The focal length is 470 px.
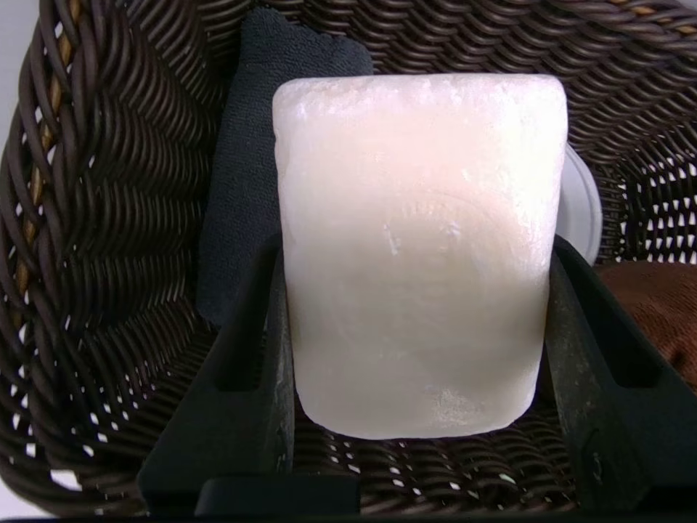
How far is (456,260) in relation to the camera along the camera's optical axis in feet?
0.31

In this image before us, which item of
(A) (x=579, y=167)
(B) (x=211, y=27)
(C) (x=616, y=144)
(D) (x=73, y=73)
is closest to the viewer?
(D) (x=73, y=73)

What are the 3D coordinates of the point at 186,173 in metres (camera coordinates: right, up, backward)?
(-0.069, 0.038, -0.205)

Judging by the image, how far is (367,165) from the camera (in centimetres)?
9.0

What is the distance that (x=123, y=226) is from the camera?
0.16 meters

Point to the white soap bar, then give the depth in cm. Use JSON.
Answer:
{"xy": [415, 248], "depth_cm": 9.4}

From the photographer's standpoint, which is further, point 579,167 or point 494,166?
point 579,167

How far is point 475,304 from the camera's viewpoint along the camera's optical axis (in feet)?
0.32

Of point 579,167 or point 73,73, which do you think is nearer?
point 73,73

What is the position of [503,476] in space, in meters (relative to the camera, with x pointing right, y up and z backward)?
(0.057, -0.079, -0.169)

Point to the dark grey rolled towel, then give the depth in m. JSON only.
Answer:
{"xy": [241, 175], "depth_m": 0.176}

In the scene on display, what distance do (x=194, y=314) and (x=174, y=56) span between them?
0.11m

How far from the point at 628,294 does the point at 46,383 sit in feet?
0.57

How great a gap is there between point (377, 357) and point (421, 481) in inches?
3.15

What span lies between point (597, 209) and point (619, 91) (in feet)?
0.17

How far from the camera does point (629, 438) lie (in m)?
0.06

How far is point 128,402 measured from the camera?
6.15 inches

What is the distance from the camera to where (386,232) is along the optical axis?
0.09m

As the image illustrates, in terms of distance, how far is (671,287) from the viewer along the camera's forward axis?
14.6 centimetres
